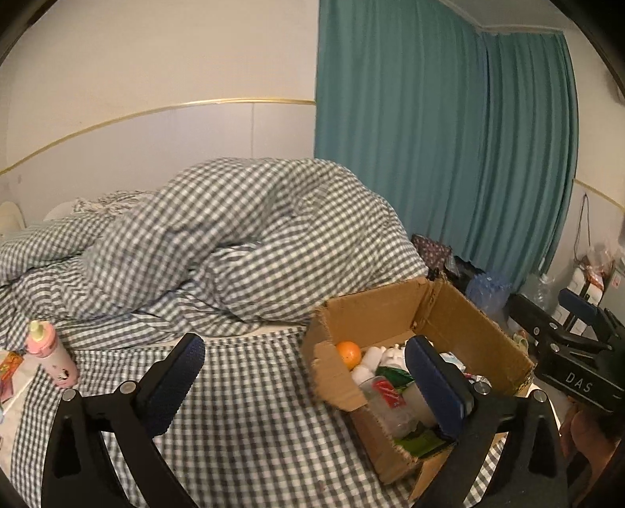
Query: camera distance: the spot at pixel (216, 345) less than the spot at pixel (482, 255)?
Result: Yes.
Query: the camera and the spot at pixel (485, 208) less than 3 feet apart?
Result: No.
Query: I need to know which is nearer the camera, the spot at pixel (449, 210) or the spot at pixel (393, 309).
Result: The spot at pixel (393, 309).
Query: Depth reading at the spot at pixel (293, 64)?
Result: 3.2 feet.
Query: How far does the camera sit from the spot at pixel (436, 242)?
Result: 6.2 feet.
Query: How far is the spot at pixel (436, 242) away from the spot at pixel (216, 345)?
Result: 6.3 feet.
